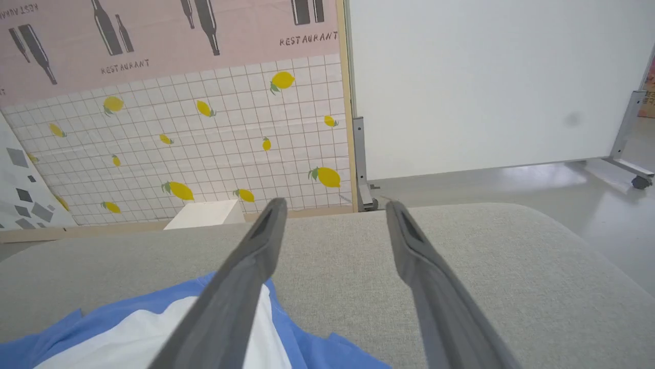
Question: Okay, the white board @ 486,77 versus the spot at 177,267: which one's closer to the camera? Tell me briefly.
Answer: It looks like the spot at 177,267 is nearer.

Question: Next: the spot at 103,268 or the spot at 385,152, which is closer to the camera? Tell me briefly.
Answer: Closer: the spot at 103,268

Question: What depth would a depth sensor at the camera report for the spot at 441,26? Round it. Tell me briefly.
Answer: 32 inches, roughly.

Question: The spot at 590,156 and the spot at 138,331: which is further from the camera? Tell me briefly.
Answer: Probably the spot at 590,156.

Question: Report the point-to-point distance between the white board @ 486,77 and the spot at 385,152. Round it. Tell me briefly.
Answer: I get 18 inches.

